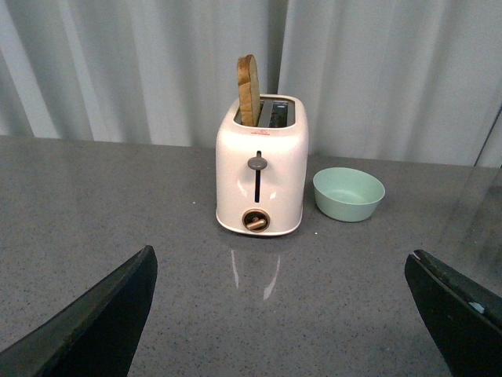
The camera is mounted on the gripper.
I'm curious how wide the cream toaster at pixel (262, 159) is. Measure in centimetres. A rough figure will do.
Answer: 12 centimetres
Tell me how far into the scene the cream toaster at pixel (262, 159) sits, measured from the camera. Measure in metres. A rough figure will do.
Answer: 0.38 metres
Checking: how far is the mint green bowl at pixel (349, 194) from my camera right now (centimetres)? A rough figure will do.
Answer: 58 centimetres
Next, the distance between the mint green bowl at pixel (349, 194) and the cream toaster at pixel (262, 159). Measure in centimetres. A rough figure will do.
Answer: 27 centimetres
